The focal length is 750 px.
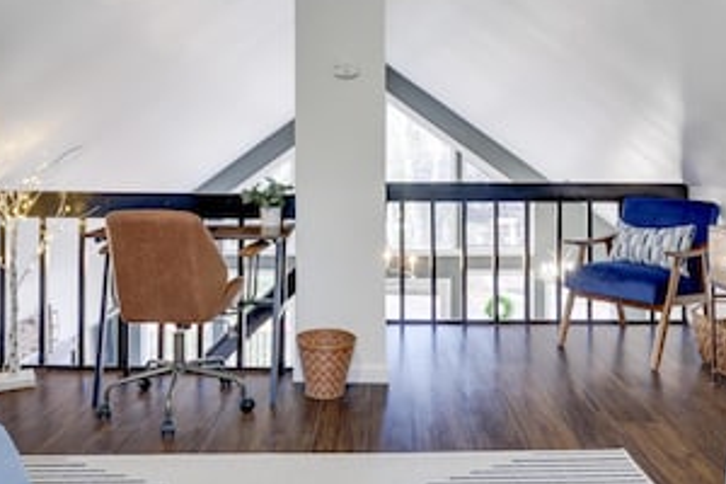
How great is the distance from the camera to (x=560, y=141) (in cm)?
651

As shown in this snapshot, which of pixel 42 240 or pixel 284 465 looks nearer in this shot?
pixel 284 465

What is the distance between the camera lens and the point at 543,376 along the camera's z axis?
390 centimetres

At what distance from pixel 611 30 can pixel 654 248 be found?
1.41 meters

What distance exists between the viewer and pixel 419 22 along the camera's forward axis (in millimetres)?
5887

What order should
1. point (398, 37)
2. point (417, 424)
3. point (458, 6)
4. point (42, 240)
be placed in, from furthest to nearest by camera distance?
point (398, 37), point (458, 6), point (42, 240), point (417, 424)

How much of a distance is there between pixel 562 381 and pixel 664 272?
91cm

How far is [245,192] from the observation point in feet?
13.2

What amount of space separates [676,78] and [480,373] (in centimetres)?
181

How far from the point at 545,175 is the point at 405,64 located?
211 centimetres

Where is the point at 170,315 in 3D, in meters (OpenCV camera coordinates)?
(-0.83, 0.31, 3.35)

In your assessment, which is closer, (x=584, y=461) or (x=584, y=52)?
(x=584, y=461)

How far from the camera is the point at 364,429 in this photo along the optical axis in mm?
3192

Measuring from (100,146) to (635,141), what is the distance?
3.81 meters

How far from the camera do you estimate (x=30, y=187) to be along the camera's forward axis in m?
4.46

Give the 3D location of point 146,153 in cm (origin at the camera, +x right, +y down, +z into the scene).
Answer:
(-187, -78, 650)

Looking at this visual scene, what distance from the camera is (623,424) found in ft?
10.4

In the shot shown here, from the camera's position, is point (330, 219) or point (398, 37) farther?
point (398, 37)

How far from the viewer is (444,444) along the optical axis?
300 cm

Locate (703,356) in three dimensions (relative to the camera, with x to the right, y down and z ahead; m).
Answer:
(1.85, 0.61, 4.07)

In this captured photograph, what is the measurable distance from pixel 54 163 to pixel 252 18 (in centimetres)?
160

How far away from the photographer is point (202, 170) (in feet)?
28.6

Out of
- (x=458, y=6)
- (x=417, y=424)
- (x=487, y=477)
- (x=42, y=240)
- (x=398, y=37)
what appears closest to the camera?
(x=487, y=477)
